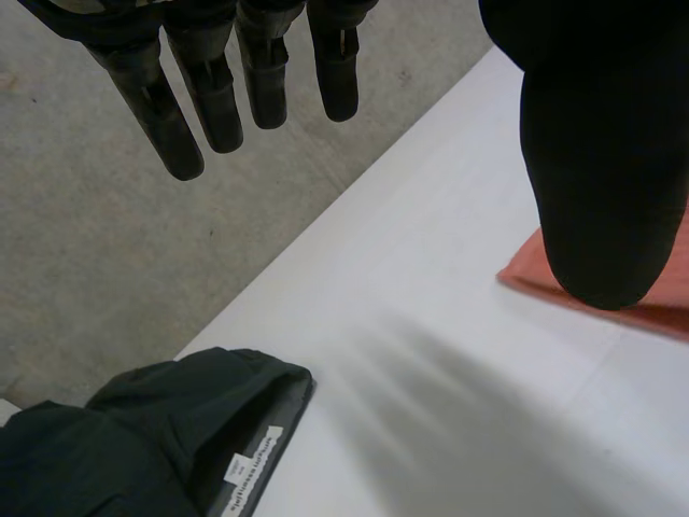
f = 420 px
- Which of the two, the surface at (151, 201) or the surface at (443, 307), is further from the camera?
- The surface at (151, 201)
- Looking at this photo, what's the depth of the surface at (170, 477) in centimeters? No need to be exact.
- Approximately 31 cm
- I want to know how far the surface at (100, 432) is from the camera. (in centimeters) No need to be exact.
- Approximately 37 cm
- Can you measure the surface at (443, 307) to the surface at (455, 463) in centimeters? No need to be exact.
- Approximately 12 cm
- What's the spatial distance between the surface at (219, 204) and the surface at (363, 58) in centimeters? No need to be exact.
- Approximately 34 cm
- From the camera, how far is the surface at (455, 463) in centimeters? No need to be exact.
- Approximately 22 cm
